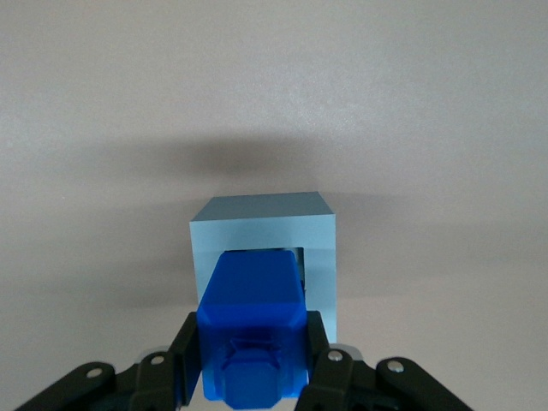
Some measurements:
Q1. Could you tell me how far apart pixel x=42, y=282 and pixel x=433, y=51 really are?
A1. ~38.8 cm

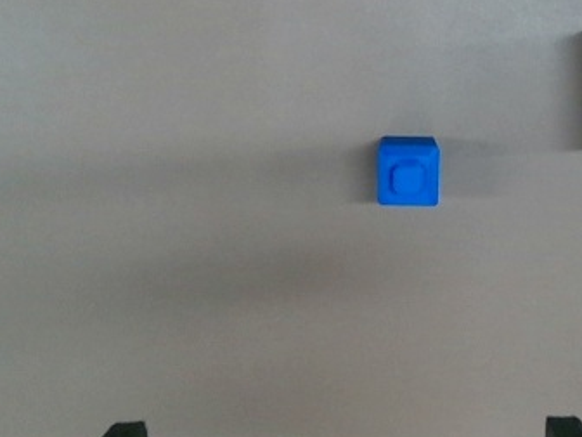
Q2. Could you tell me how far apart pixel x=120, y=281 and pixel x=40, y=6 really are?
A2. ~24.3 cm

